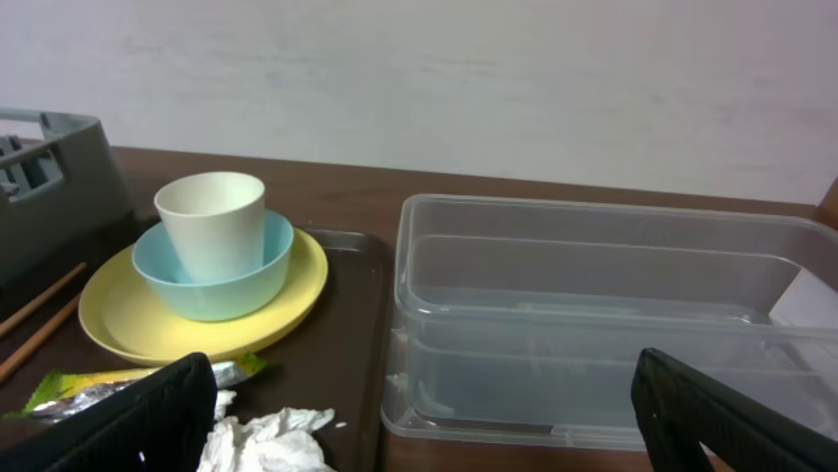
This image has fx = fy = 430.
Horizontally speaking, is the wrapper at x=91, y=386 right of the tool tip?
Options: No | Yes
No

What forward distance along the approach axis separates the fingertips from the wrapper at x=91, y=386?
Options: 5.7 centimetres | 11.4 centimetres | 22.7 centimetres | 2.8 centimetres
11.4 centimetres

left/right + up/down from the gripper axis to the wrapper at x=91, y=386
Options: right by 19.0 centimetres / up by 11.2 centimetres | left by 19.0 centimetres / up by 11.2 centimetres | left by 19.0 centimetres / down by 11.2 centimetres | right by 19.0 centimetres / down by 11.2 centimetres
left by 19.0 centimetres / down by 11.2 centimetres

